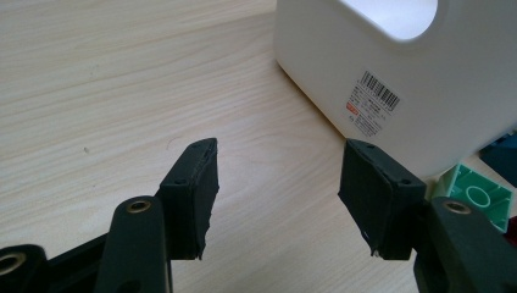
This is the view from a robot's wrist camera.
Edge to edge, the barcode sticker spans 0.027 meters.
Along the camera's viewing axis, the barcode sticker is 0.146 meters out.
